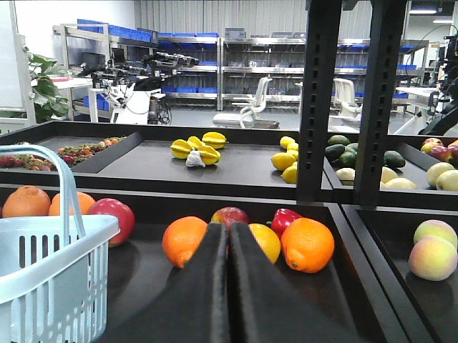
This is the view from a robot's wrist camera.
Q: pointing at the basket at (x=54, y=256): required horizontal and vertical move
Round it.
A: 6 inches to the left, then 5 inches down
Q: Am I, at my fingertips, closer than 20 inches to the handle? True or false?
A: true
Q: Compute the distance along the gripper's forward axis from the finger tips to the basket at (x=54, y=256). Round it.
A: 7 inches
